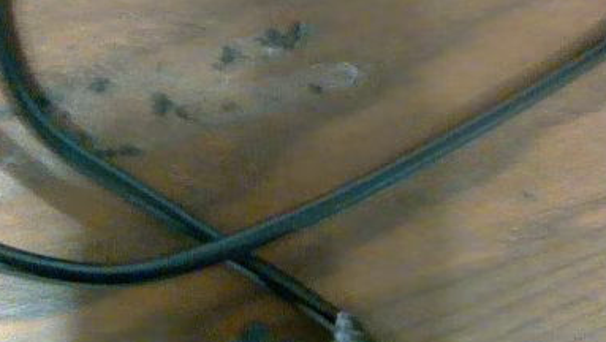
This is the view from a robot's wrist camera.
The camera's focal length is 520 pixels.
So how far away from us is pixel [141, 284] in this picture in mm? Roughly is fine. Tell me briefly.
About 95 mm from the camera.
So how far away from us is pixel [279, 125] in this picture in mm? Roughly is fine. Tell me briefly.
About 100 mm from the camera.
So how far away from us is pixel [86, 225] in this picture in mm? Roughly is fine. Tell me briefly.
About 95 mm from the camera.
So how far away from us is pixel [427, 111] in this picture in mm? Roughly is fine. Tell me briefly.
About 104 mm from the camera.
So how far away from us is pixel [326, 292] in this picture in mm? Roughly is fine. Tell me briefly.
About 99 mm from the camera.
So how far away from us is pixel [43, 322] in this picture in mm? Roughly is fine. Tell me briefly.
About 93 mm from the camera.
